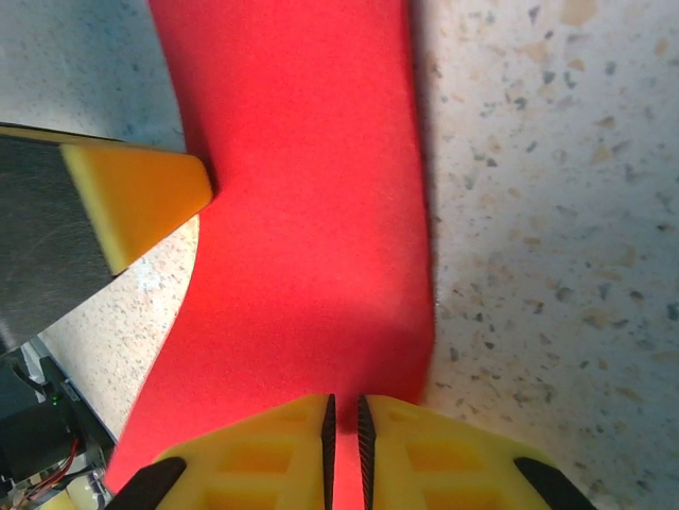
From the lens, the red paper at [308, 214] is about 104mm away.
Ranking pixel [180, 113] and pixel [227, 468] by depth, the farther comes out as pixel [180, 113].
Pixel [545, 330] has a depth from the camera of 73mm.
